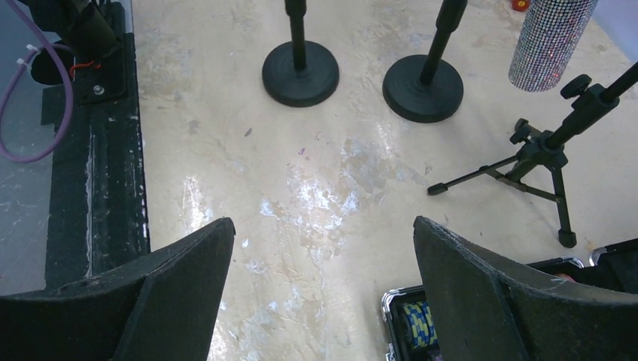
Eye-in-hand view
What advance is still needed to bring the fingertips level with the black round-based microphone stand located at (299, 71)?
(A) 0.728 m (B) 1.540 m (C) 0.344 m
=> C
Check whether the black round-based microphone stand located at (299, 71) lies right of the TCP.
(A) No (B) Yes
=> A
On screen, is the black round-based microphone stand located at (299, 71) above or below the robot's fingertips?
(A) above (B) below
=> A
